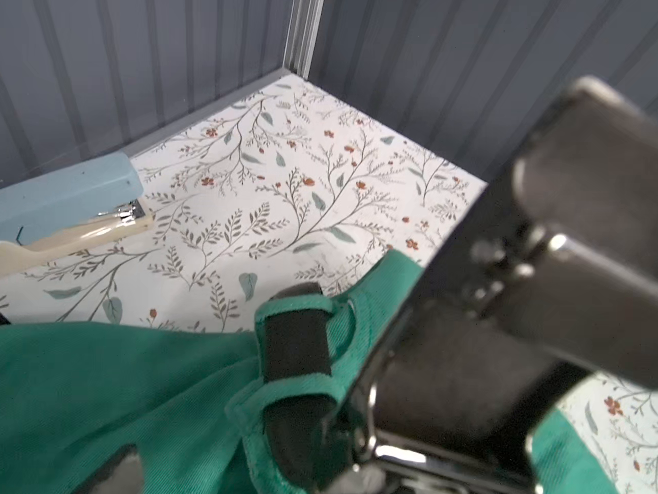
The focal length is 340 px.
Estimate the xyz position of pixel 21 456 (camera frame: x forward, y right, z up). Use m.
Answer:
(0.183, -0.185, -0.118)

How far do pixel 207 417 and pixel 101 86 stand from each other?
13.70 inches

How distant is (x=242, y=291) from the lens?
1.058ft

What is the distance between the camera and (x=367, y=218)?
1.444 feet

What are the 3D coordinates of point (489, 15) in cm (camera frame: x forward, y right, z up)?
(51.9, 22.0, 30.1)

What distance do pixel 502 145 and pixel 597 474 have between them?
1.652 ft

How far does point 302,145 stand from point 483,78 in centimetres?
29.9

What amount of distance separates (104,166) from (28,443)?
203mm

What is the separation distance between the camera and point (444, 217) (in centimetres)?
48.4

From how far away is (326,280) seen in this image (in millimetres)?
359

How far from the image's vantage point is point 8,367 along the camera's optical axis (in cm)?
19.7

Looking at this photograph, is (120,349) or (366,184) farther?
(366,184)

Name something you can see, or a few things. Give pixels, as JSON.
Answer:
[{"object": "buckle", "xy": [614, 292]}]

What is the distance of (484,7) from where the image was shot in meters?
0.517

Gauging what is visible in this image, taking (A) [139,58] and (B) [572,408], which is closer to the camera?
(B) [572,408]

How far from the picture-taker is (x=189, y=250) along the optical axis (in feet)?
1.091

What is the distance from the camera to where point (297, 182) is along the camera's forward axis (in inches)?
17.49

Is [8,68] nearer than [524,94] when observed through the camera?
Yes
